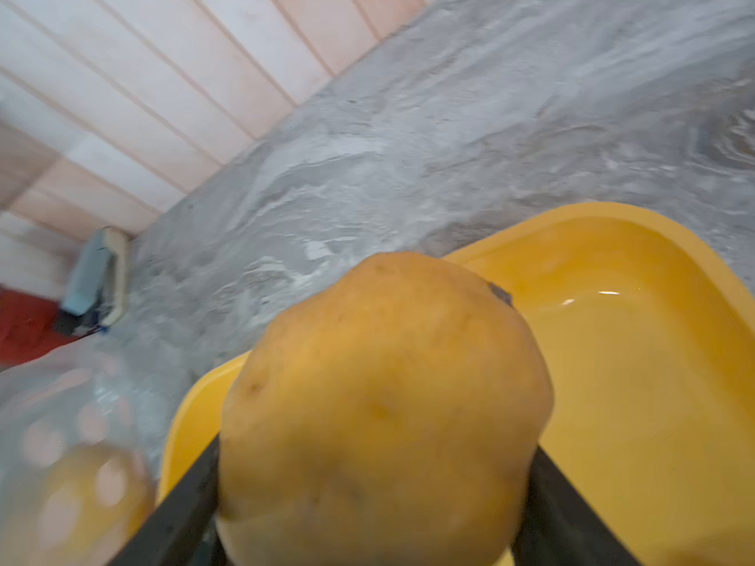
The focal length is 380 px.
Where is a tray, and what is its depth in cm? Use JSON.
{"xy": [676, 368], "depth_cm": 19.3}
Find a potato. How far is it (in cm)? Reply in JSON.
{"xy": [380, 408], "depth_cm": 6.8}
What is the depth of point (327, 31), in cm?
44.8
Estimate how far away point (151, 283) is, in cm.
53.3
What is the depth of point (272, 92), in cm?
49.0
